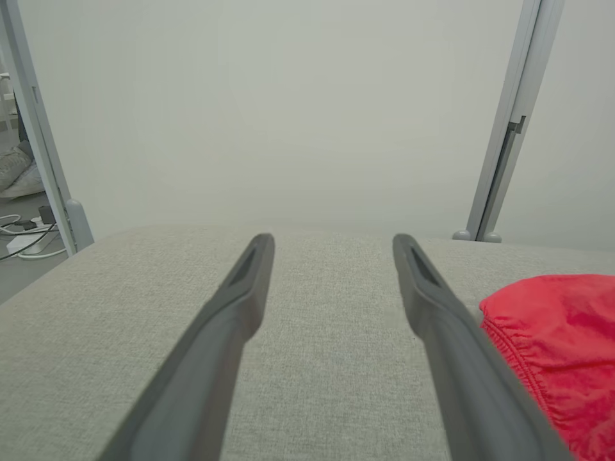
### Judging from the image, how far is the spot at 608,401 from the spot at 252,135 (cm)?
~66.6 centimeters

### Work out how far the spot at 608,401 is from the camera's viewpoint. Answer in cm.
The camera is 16.0 centimeters from the spot at 608,401.

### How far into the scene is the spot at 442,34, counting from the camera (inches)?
Somewhere near 20.6 inches.

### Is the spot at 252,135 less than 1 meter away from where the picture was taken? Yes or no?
yes

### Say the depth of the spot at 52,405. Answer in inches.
About 8.6 inches from the camera.

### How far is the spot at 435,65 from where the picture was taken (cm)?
54.9 centimeters, roughly.

